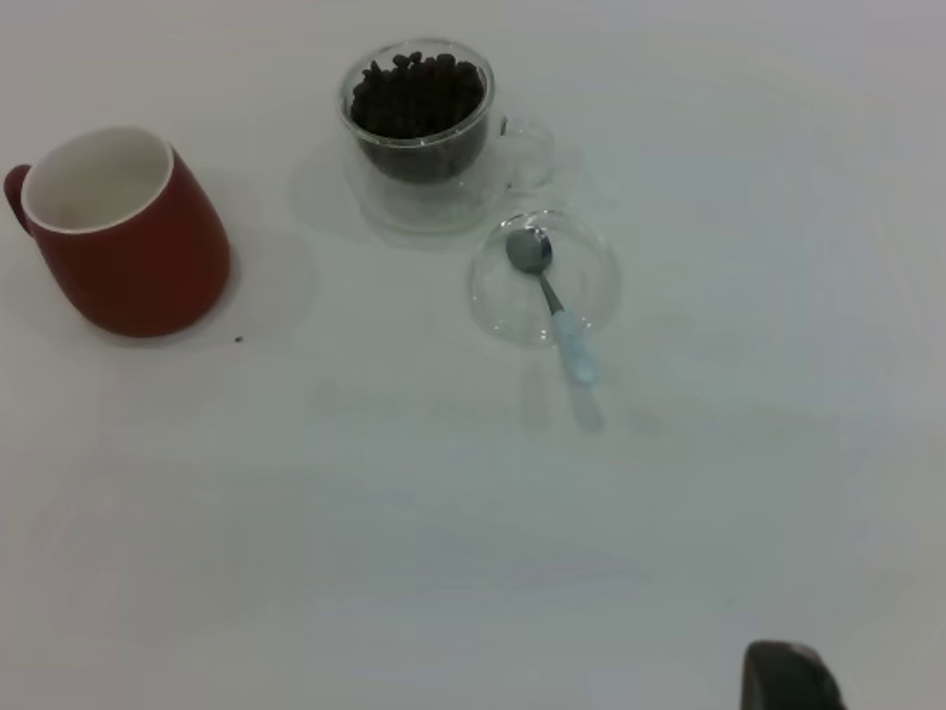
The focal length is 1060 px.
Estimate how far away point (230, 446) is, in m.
0.550
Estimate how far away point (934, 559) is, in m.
0.492
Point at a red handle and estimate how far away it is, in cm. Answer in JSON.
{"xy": [14, 181], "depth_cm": 57.1}
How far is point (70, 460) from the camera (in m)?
0.552
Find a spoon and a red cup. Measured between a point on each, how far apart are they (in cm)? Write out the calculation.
Spoon: at (529, 247), depth ≈ 59.9 cm
Red cup: at (127, 230), depth ≈ 53.1 cm
Offset across the image ≈ 20.1 cm
Depth offset = 59.9 - 53.1 = 6.8 cm
Straight-line distance = sqrt(offset across the image^2 + depth offset^2) = sqrt(20.1^2 + 6.8^2) = 21.2 cm
